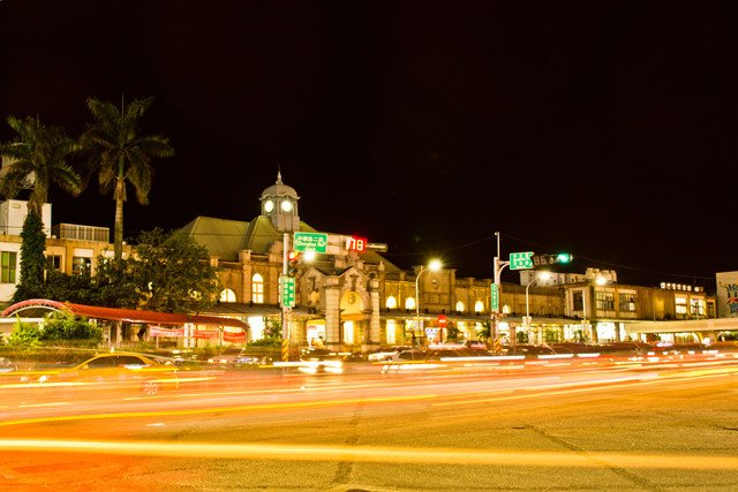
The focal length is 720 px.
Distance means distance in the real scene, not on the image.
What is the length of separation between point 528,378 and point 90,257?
109 feet

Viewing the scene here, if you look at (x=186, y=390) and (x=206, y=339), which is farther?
(x=206, y=339)

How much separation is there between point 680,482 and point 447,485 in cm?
311

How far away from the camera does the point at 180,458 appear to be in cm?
1089

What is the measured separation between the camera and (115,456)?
11.0 m

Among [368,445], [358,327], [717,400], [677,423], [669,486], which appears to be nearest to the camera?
[669,486]

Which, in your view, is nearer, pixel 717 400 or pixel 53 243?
pixel 717 400

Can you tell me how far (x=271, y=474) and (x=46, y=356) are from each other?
24084mm

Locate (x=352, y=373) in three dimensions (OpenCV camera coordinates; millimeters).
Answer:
(-736, 5634, 31625)

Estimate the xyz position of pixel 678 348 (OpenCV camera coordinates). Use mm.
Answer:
(26368, 8740, 61188)

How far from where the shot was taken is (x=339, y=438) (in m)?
13.0

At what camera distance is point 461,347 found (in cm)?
4441

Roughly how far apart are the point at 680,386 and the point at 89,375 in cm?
1984

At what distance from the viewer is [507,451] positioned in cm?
1175

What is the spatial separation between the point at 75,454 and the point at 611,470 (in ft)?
26.4

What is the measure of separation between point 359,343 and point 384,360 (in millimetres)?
20782

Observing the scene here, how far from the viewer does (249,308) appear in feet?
184

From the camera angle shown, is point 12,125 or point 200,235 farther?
point 200,235

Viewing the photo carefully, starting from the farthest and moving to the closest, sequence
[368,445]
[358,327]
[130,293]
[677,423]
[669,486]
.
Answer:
[358,327], [130,293], [677,423], [368,445], [669,486]

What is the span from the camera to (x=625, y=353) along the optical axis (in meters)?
53.4

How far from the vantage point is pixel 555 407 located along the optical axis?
18.4 m

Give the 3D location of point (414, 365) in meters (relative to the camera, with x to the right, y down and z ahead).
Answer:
(2.22, 5.84, 34.97)

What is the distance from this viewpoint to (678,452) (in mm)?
11750
